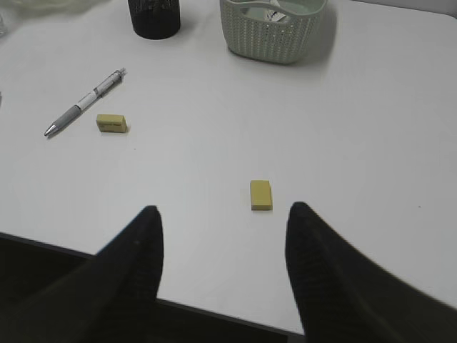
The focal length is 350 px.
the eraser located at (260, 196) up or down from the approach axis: down
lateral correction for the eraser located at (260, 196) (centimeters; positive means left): -4.0
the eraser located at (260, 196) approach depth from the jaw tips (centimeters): 22.6
